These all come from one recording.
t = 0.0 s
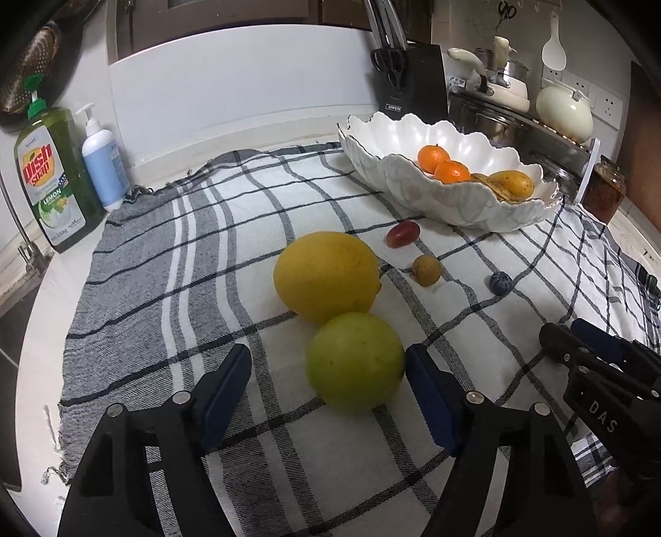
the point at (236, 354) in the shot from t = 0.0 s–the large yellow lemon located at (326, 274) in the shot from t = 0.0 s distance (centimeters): 6
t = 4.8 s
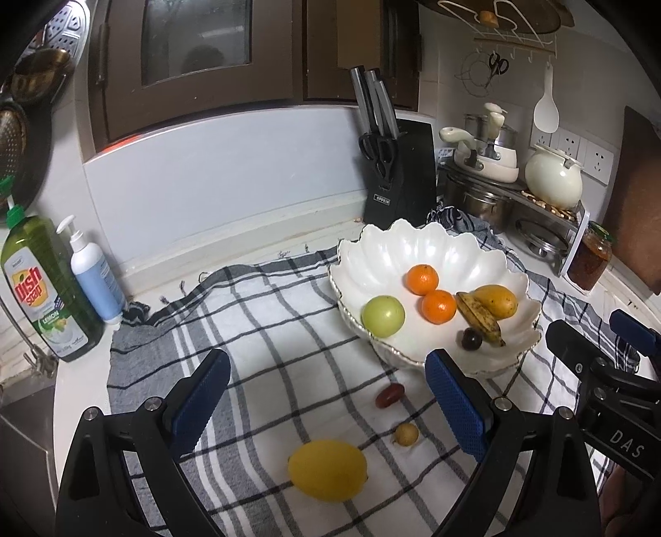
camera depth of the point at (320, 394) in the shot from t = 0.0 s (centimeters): 11
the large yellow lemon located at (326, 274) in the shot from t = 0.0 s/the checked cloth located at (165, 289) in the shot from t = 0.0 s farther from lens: checked cloth
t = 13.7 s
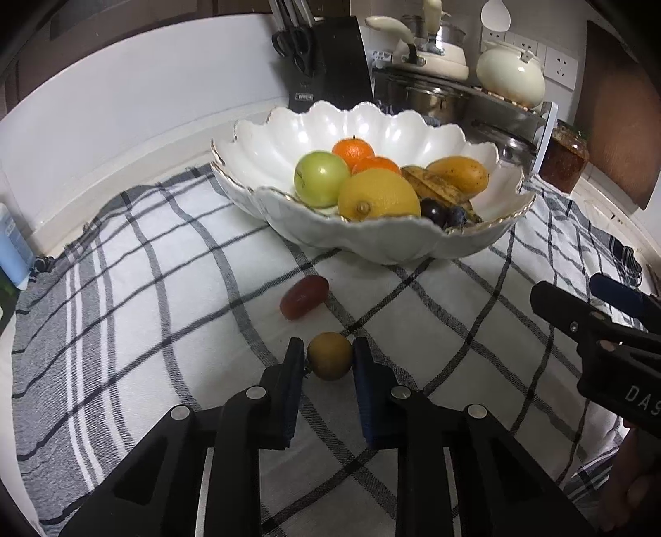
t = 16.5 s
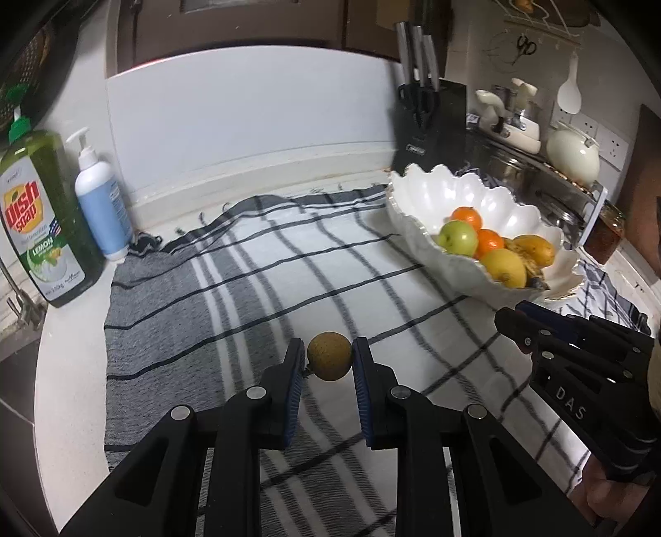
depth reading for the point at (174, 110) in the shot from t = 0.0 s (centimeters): 30
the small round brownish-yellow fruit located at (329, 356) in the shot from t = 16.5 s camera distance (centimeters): 11
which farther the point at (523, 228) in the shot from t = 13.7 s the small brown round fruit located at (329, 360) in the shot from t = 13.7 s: point at (523, 228) in the shot from t = 13.7 s
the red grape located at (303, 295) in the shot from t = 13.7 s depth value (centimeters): 15
